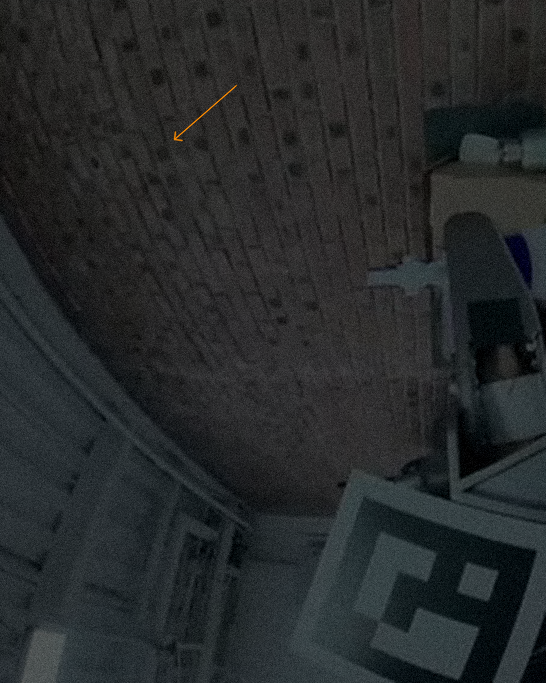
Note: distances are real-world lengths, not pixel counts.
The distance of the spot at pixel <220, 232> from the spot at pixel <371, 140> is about 49.1 centimetres.
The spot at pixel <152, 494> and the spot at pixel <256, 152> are 242.7 centimetres apart.
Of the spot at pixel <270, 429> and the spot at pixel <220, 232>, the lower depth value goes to the spot at pixel <220, 232>.
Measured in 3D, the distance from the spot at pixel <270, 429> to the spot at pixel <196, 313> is 78.2 centimetres.
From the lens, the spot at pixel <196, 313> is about 129.3 centimetres away.
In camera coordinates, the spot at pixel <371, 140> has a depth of 67.8 centimetres.
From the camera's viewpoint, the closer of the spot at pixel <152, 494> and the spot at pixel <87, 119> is the spot at pixel <87, 119>.
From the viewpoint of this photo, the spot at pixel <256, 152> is 77.8 centimetres away.
